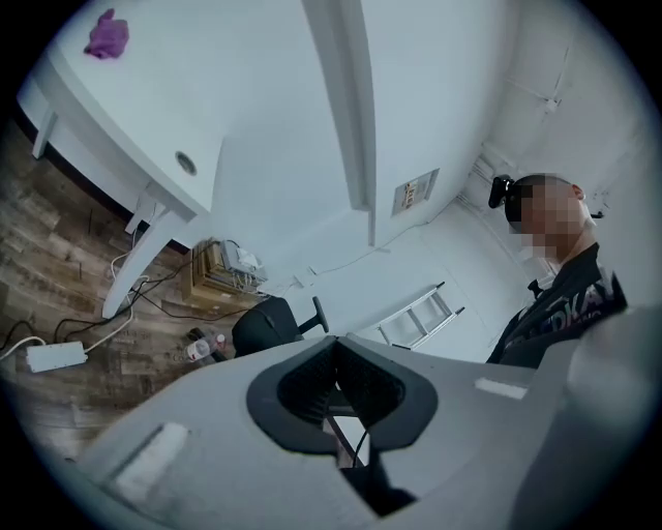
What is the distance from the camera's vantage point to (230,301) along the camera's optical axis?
1.014 m

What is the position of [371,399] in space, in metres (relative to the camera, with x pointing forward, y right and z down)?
(0.070, 0.022, 0.078)

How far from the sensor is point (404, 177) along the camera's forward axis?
3.593ft

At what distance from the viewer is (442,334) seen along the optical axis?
1.413 meters

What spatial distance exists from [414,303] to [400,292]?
0.214 meters

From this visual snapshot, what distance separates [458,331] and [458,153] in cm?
185.9

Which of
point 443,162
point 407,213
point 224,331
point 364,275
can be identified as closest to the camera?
point 224,331

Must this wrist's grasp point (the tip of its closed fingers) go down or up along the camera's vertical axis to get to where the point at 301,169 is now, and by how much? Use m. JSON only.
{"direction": "up", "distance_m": 0.605}

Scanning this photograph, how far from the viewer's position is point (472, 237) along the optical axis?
5.721 ft

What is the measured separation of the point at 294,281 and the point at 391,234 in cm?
127.2

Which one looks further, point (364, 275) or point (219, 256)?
point (364, 275)

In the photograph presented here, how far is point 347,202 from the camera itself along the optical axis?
1.269m

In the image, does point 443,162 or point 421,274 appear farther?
point 421,274

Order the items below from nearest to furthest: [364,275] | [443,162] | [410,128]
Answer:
[410,128]
[443,162]
[364,275]

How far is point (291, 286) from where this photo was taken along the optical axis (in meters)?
1.822

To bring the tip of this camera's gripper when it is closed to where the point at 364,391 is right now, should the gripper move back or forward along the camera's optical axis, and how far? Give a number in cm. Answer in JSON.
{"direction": "back", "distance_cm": 3.4}

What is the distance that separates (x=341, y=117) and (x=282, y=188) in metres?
0.541

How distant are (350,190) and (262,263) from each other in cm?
98.3

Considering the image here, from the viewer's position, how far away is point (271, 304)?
77.1 centimetres

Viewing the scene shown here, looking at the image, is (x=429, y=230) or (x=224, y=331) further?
(x=429, y=230)

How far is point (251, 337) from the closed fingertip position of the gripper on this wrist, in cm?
53.6

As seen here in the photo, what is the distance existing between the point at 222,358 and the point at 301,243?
106.5 centimetres

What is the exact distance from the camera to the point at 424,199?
1.572 metres

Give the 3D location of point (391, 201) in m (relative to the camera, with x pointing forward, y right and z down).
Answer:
(1.274, 0.513, -0.524)

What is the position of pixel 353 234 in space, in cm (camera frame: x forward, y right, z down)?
(163.9, 21.8, -28.6)

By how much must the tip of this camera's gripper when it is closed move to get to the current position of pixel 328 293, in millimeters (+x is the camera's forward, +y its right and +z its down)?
(1716, -58, 326)

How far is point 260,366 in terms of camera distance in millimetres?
66
